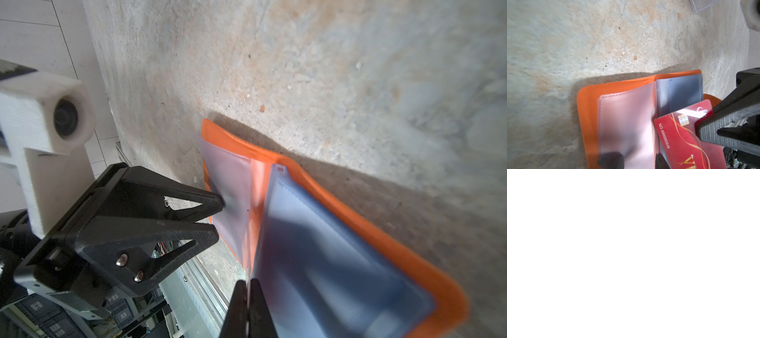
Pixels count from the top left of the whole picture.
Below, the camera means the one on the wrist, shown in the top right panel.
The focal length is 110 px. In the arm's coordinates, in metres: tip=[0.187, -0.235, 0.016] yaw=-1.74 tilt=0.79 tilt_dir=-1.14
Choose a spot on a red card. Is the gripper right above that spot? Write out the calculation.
Red card: at (685, 148)
Spot straight below the gripper: (631, 155)
Offset right in the picture ≈ 0.050 m
Offset up in the picture ≈ -0.002 m
Picture right, in the arm's axes = (cos(yaw), sin(yaw)) = (cos(-1.74), sin(-1.74)) = (-0.168, -0.986)
Picture up, in the arm's axes = (-sin(yaw), cos(yaw)) = (0.986, -0.168)
Move = offset right × picture right + offset up × picture up = 0.050 × (-0.168, -0.986) + (-0.002) × (0.986, -0.168) = (-0.010, -0.049) m
Goal = tip + move = (0.187, -0.235) + (-0.010, -0.049) = (0.177, -0.284) m
Length of the move = √((-0.010)² + (-0.049)²) = 0.050 m
Lined up (within 0.02 m)? 0.050 ≥ 0.02, so no
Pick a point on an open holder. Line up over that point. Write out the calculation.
Open holder: at (585, 112)
Spot straight below the gripper: (631, 155)
Offset right in the picture ≈ -0.037 m
Offset up in the picture ≈ 0.040 m
Picture right, in the arm's axes = (cos(yaw), sin(yaw)) = (cos(-1.74), sin(-1.74)) = (-0.168, -0.986)
Picture up, in the arm's axes = (-sin(yaw), cos(yaw)) = (0.986, -0.168)
Move = offset right × picture right + offset up × picture up = -0.037 × (-0.168, -0.986) + 0.040 × (0.986, -0.168) = (0.046, 0.030) m
Goal = tip + move = (0.187, -0.235) + (0.046, 0.030) = (0.233, -0.205) m
Length of the move = √(0.046² + 0.030²) = 0.055 m
Lined up to begin with (within 0.02 m)? 0.055 ≥ 0.02, so no
